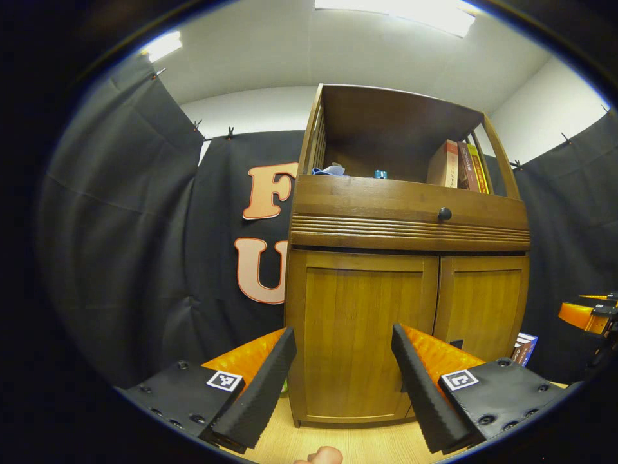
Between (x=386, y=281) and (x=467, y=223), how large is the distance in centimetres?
22.3

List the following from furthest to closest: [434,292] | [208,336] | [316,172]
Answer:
1. [208,336]
2. [316,172]
3. [434,292]

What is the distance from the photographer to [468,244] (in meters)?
0.33

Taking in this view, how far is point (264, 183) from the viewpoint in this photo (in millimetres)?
1007

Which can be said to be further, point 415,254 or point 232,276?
point 232,276

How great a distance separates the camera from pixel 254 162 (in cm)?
107.2

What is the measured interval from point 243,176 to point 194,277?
62.9cm

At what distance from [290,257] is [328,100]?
67.5 cm

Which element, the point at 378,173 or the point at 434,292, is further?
the point at 378,173

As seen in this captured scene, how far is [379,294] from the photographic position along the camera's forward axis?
1.119 feet

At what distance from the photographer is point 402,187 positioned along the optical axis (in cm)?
36.9

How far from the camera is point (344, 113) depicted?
0.68 metres

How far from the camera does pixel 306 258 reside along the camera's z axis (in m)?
0.37

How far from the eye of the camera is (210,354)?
765 mm

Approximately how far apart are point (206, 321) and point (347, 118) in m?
1.20

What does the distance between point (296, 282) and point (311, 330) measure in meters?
0.11

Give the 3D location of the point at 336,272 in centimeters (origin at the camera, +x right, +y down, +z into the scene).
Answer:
(4.7, 8.3, 35.7)

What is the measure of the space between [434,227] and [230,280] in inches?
35.02

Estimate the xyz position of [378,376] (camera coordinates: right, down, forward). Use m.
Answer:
(0.124, 0.332, 0.300)

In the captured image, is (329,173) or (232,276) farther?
(232,276)

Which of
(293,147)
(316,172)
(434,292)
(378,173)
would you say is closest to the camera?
(434,292)

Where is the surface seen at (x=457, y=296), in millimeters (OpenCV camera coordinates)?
(292, 149, 316)

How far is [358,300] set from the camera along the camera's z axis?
1.125 ft
